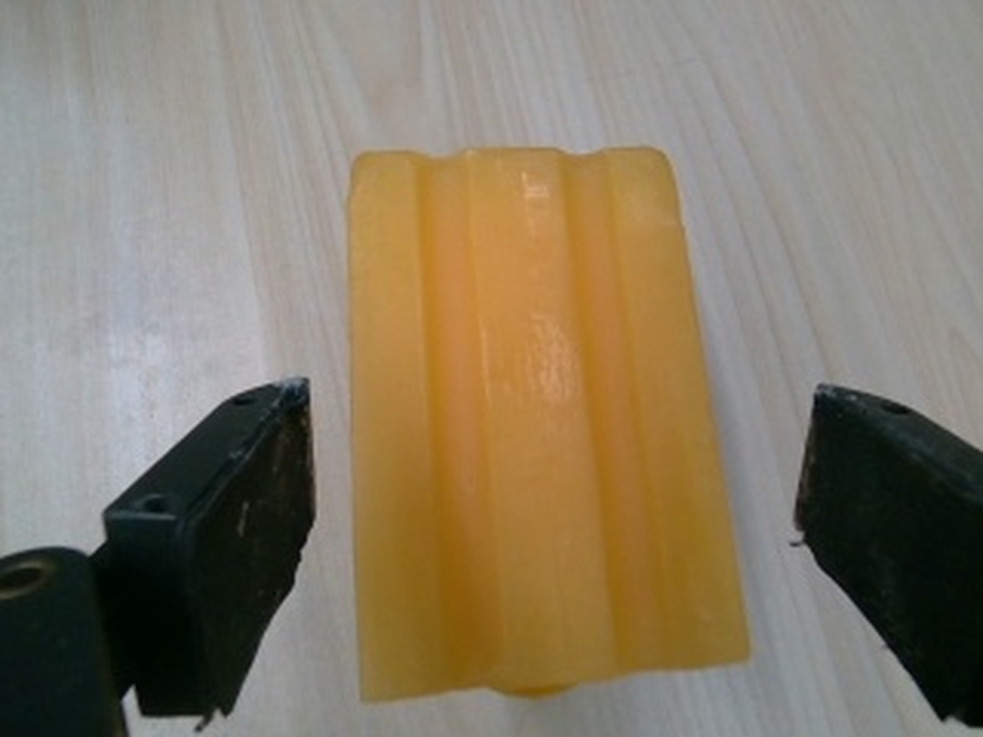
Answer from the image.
Does the ridged yellow plastic toy @ column 539, row 416 have a width larger than 9 cm?
[A] Yes
[B] No
B
What length does the ridged yellow plastic toy @ column 539, row 416 have?
[A] 21 cm
[B] 79 cm
[C] 11 cm
[D] 41 cm
C
What distance is the ridged yellow plastic toy @ column 539, row 416 from the camera at?
[A] 3 cm
[B] 6 cm
[C] 27 cm
[D] 13 cm
D
